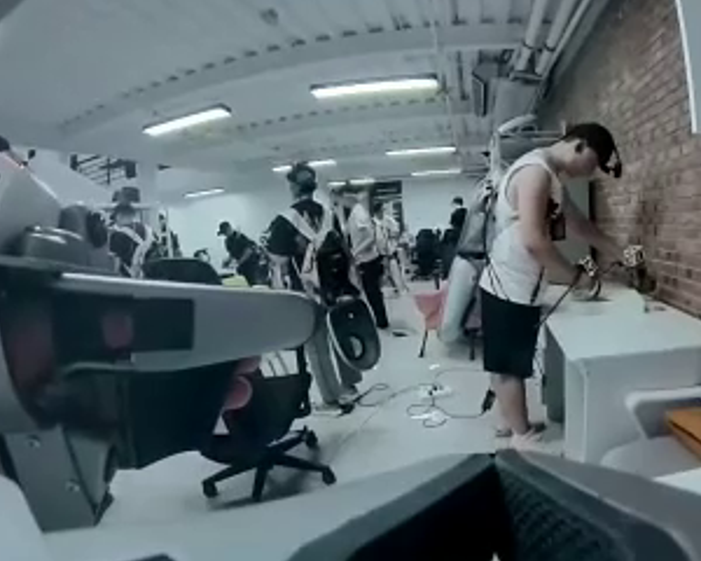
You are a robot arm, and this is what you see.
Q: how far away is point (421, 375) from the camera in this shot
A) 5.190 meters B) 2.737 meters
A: B) 2.737 meters
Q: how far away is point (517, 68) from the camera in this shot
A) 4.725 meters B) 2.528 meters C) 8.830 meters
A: B) 2.528 meters
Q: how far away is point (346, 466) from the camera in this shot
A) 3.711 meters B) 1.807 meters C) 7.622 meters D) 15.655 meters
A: B) 1.807 meters
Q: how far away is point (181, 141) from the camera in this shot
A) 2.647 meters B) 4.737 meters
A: B) 4.737 meters
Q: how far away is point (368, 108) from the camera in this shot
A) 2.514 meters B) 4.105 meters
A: B) 4.105 meters
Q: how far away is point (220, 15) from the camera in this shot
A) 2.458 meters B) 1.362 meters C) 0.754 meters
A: A) 2.458 meters
